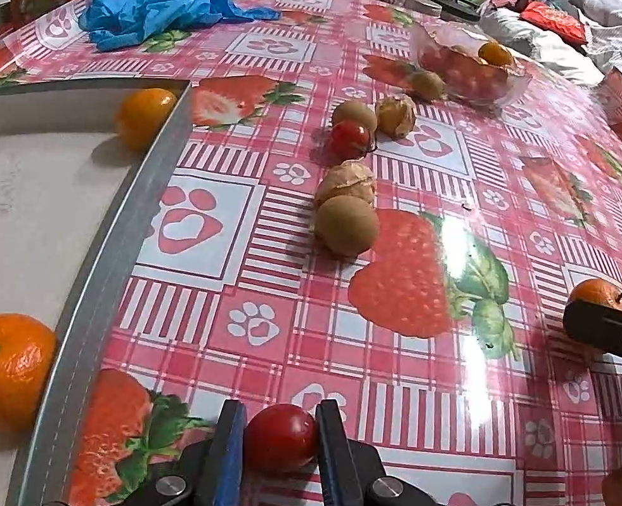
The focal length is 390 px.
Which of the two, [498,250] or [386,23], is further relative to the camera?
[386,23]

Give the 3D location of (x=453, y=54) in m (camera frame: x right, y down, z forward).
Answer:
(0.125, -0.176, 0.296)

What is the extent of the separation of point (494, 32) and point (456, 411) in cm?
252.1

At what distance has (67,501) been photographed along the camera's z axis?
8.9cm

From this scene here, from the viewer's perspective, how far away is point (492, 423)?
0.134 metres

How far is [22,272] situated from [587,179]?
1.406 ft

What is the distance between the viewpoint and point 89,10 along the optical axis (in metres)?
0.339

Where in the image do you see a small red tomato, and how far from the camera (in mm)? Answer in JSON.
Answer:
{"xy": [281, 437], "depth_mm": 103}

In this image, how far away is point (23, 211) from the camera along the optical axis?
161mm

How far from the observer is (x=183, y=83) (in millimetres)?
198

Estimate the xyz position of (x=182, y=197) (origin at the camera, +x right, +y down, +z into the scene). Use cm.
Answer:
(-6.3, -2.9, 18.6)

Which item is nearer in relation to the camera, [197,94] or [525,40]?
[197,94]

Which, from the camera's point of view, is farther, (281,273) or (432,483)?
(281,273)

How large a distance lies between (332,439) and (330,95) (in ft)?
0.832

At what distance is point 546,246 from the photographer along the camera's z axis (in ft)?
0.706

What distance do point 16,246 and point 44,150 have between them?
0.079 metres

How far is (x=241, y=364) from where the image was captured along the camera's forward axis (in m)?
0.135

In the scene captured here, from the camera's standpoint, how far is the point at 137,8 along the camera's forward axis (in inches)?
13.91
